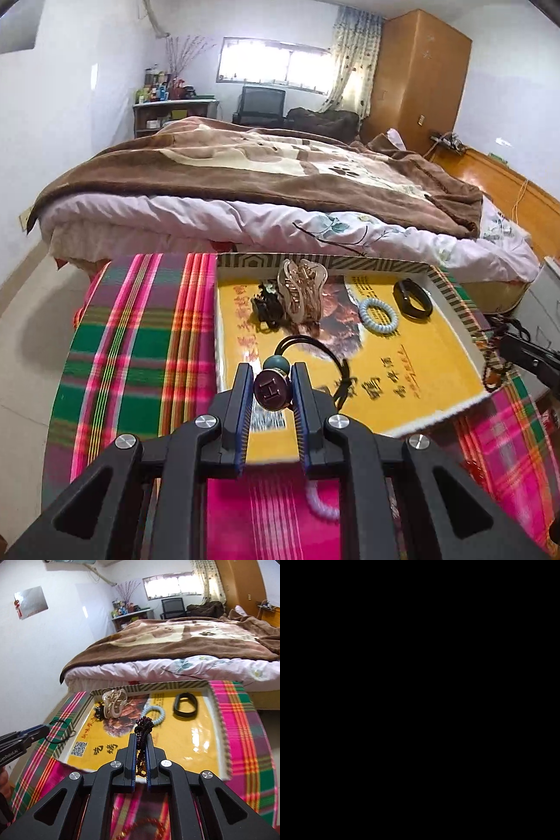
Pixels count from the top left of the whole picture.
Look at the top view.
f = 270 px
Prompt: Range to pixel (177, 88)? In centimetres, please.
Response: Looks like 193.7 centimetres.

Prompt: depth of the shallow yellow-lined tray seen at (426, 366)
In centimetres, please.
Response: Roughly 25.7 centimetres.

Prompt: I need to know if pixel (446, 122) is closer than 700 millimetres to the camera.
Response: no

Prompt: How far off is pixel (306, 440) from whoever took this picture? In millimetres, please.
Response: Its depth is about 71 millimetres.

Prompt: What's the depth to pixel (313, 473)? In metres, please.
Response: I'd estimate 0.062 metres.

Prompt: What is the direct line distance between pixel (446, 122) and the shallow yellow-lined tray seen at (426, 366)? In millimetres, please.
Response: I'd say 2368 millimetres.

